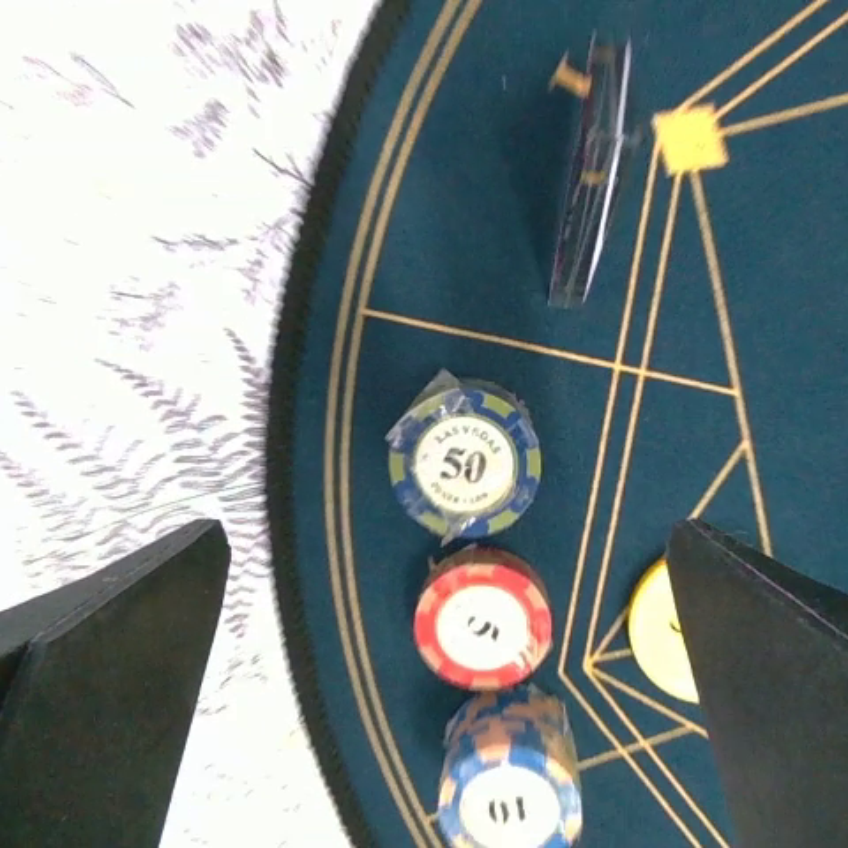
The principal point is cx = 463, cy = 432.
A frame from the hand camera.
> State the position of the yellow disc relative to the fingertips of the gripper as x, y, z values in inches, with the camera axes being x forward, y right, z down.
[3.0, 2.3, 1.6]
> Determine where the red chip lies with respect to the gripper's fingertips, reporting x, y, z in inches with camera axes x forward, y right, z down.
[2.8, 0.3, 1.4]
